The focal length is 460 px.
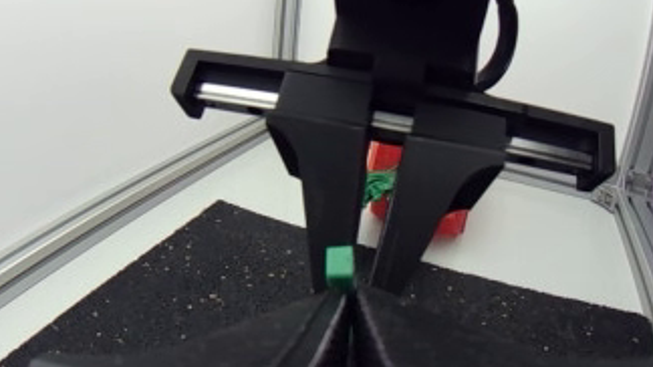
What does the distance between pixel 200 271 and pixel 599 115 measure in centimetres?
71.8

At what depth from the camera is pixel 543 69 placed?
0.744 metres

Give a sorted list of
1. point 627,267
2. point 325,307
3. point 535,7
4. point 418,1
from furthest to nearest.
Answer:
1. point 535,7
2. point 627,267
3. point 418,1
4. point 325,307

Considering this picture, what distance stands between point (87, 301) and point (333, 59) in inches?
15.75

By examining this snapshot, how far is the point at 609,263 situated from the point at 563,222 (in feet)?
0.394

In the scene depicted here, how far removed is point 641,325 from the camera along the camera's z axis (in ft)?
1.377

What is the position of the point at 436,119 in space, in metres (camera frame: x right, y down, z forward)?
(0.034, -0.019, 0.136)

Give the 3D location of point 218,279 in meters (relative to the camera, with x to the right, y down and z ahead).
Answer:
(-0.116, 0.103, 0.474)

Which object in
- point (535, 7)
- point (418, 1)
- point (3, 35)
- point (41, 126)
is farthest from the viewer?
point (535, 7)

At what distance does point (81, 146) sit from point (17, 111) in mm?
115

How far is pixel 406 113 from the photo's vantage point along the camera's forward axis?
15.2cm

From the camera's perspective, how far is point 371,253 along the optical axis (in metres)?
0.540

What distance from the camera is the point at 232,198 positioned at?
664 millimetres

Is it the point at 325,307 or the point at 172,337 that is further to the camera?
the point at 172,337

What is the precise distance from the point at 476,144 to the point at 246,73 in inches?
3.37

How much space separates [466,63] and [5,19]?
1.550ft

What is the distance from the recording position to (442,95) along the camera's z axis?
0.138m

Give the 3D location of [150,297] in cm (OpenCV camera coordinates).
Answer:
(-18.1, 11.7, 43.4)

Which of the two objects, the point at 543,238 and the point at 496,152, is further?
the point at 543,238

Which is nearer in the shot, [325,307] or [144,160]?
[325,307]

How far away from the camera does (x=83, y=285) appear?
1.484ft

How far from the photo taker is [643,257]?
0.515m

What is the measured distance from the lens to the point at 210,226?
1.858 ft
